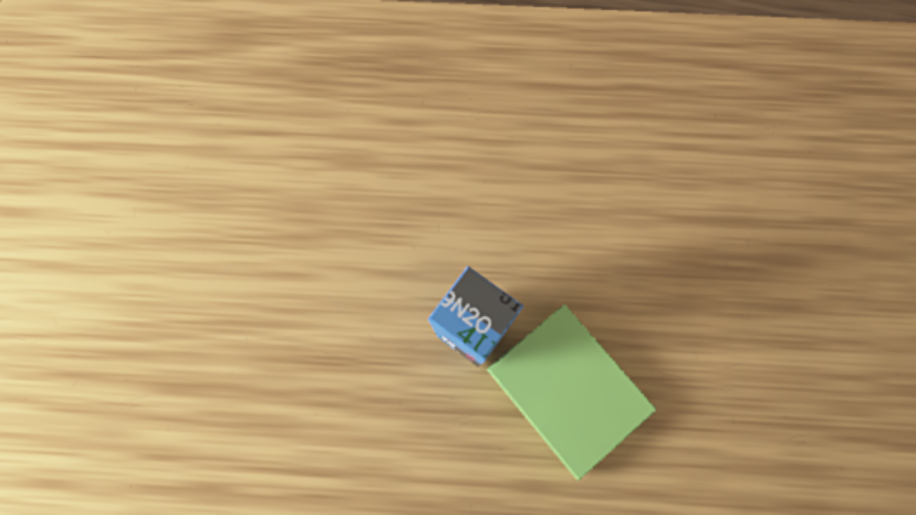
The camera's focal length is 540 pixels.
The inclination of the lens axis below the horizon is 77 deg.
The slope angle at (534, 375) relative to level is 0 deg.
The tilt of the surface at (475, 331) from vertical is 90 deg.
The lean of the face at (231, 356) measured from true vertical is 90 deg.
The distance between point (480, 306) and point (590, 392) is 10.9 cm.
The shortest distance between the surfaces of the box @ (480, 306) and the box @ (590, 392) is 0.5 cm.
